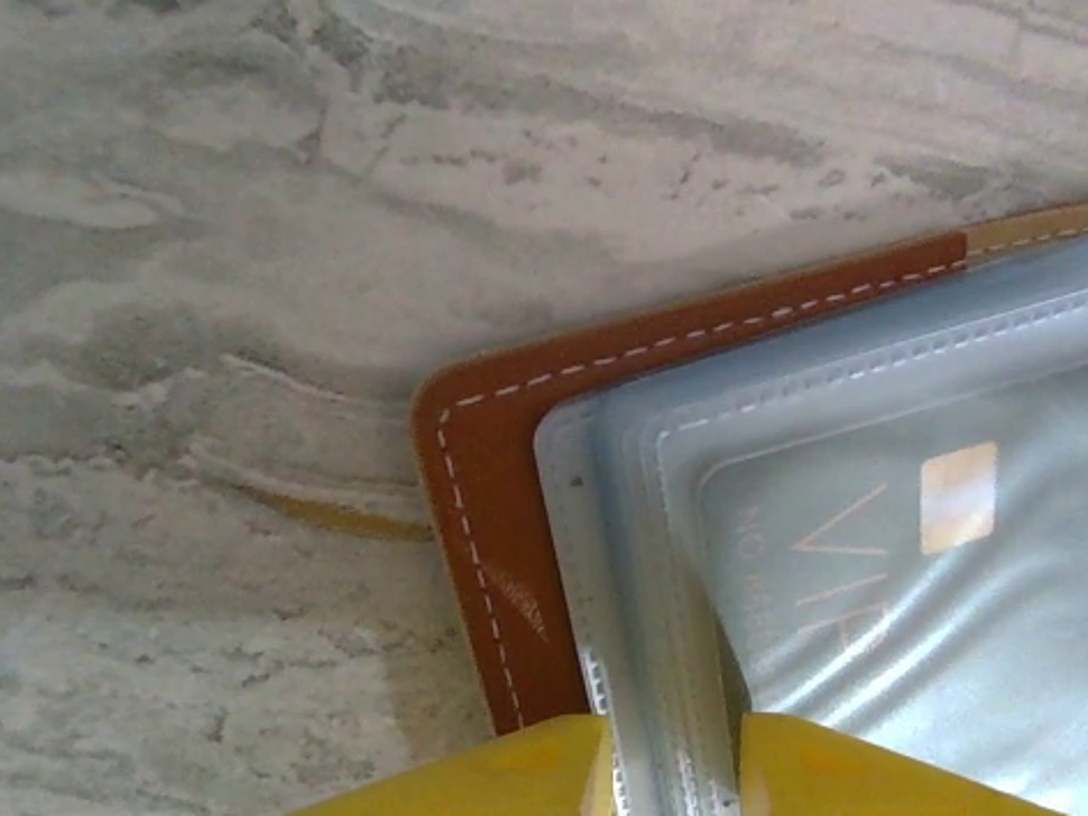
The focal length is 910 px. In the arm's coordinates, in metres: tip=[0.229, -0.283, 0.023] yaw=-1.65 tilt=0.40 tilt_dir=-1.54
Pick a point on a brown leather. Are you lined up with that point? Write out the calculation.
Brown leather: pixel (480, 538)
Where the gripper would land: (672, 760)
Gap right in the picture ≈ -0.017 m
Gap up in the picture ≈ 0.028 m
Picture right, in the arm's axes = (cos(yaw), sin(yaw)) = (cos(-1.65), sin(-1.65)) = (-0.079, -0.997)
Picture up, in the arm's axes = (-sin(yaw), cos(yaw)) = (0.997, -0.079)
Move = gap right * picture right + gap up * picture up = -0.017 * (-0.079, -0.997) + 0.028 * (0.997, -0.079) = (0.029, 0.015) m
Target = tip + move = (0.229, -0.283) + (0.029, 0.015) = (0.258, -0.268) m
Distance to move = sqrt(0.029^2 + 0.015^2) = 0.033 m
Lined up (within 0.02 m)? 0.033 >= 0.02, so no
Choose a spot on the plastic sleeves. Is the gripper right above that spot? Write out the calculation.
Plastic sleeves: pixel (651, 563)
Where the gripper would land: (672, 760)
Gap right in the picture ≈ -0.002 m
Gap up in the picture ≈ 0.024 m
Picture right, in the arm's axes = (cos(yaw), sin(yaw)) = (cos(-1.65), sin(-1.65)) = (-0.079, -0.997)
Picture up, in the arm's axes = (-sin(yaw), cos(yaw)) = (0.997, -0.079)
Move = gap right * picture right + gap up * picture up = -0.002 * (-0.079, -0.997) + 0.024 * (0.997, -0.079) = (0.024, 0.000) m
Target = tip + move = (0.229, -0.283) + (0.024, 0.000) = (0.253, -0.283) m
Distance to move = sqrt(0.024^2 + 0.000^2) = 0.024 m
Lined up (within 0.02 m)? 0.024 >= 0.02, so no
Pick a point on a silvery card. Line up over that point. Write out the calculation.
Silvery card: pixel (950, 630)
Where the gripper would land: (672, 760)
Gap right in the picture ≈ 0.031 m
Gap up in the picture ≈ 0.009 m
Picture right, in the arm's axes = (cos(yaw), sin(yaw)) = (cos(-1.65), sin(-1.65)) = (-0.079, -0.997)
Picture up, in the arm's axes = (-sin(yaw), cos(yaw)) = (0.997, -0.079)
Move = gap right * picture right + gap up * picture up = 0.031 * (-0.079, -0.997) + 0.009 * (0.997, -0.079) = (0.007, -0.032) m
Target = tip + move = (0.229, -0.283) + (0.007, -0.032) = (0.236, -0.315) m
Distance to move = sqrt(0.007^2 + (-0.032)^2) = 0.033 m
Lined up before moving (within 0.02 m)? 0.033 >= 0.02, so no
